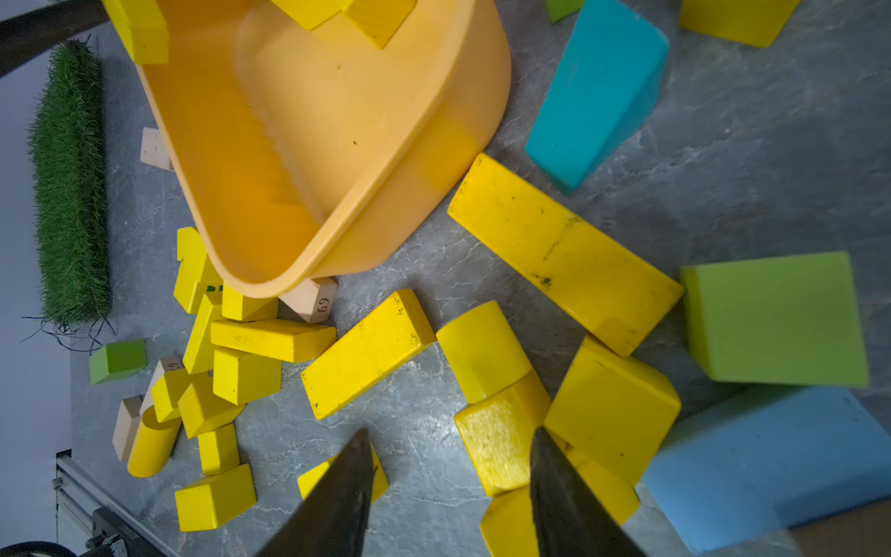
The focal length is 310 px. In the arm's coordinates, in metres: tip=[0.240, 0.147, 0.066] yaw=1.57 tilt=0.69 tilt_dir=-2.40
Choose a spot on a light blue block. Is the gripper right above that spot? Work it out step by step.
Light blue block: pixel (771, 459)
Spot straight below the gripper: (483, 417)
Offset right in the picture ≈ 0.084 m
Offset up in the picture ≈ 0.001 m
Picture right, in the arm's axes = (cos(yaw), sin(yaw)) = (cos(1.57), sin(1.57)) = (0.001, 1.000)
Picture up, in the arm's axes = (-sin(yaw), cos(yaw)) = (-1.000, 0.001)
Move = offset right × picture right + offset up × picture up = 0.084 × (0.001, 1.000) + 0.001 × (-1.000, 0.001) = (-0.001, 0.084) m
Target = tip + move = (0.240, 0.147) + (-0.001, 0.084) = (0.239, 0.231) m
Distance to move = √((-0.001)² + 0.084²) = 0.084 m
Lined up (within 0.02 m)? 0.084 ≥ 0.02, so no
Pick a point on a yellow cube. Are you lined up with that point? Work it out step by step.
Yellow cube: pixel (501, 443)
Spot straight below the gripper: (483, 417)
Offset right in the picture ≈ 0.007 m
Offset up in the picture ≈ -0.008 m
Picture right, in the arm's axes = (cos(yaw), sin(yaw)) = (cos(1.57), sin(1.57)) = (0.001, 1.000)
Picture up, in the arm's axes = (-sin(yaw), cos(yaw)) = (-1.000, 0.001)
Move = offset right × picture right + offset up × picture up = 0.007 × (0.001, 1.000) + (-0.008) × (-1.000, 0.001) = (0.008, 0.007) m
Target = tip + move = (0.240, 0.147) + (0.008, 0.007) = (0.248, 0.154) m
Distance to move = √(0.008² + 0.007²) = 0.011 m
Lined up (within 0.02 m)? 0.011 < 0.02, so yes
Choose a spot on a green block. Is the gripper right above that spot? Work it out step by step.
Green block: pixel (775, 319)
Spot straight below the gripper: (483, 417)
Offset right in the picture ≈ 0.081 m
Offset up in the picture ≈ 0.040 m
Picture right, in the arm's axes = (cos(yaw), sin(yaw)) = (cos(1.57), sin(1.57)) = (0.001, 1.000)
Picture up, in the arm's axes = (-sin(yaw), cos(yaw)) = (-1.000, 0.001)
Move = offset right × picture right + offset up × picture up = 0.081 × (0.001, 1.000) + 0.040 × (-1.000, 0.001) = (-0.040, 0.081) m
Target = tip + move = (0.240, 0.147) + (-0.040, 0.081) = (0.200, 0.228) m
Distance to move = √((-0.040)² + 0.081²) = 0.090 m
Lined up (within 0.02 m)? 0.090 ≥ 0.02, so no
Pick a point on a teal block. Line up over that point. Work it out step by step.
Teal block: pixel (597, 86)
Spot straight below the gripper: (483, 417)
Offset right in the picture ≈ 0.040 m
Offset up in the picture ≈ 0.107 m
Picture right, in the arm's axes = (cos(yaw), sin(yaw)) = (cos(1.57), sin(1.57)) = (0.001, 1.000)
Picture up, in the arm's axes = (-sin(yaw), cos(yaw)) = (-1.000, 0.001)
Move = offset right × picture right + offset up × picture up = 0.040 × (0.001, 1.000) + 0.107 × (-1.000, 0.001) = (-0.107, 0.040) m
Target = tip + move = (0.240, 0.147) + (-0.107, 0.040) = (0.133, 0.187) m
Distance to move = √((-0.107)² + 0.040²) = 0.114 m
Lined up to begin with (within 0.02 m)? 0.114 ≥ 0.02, so no
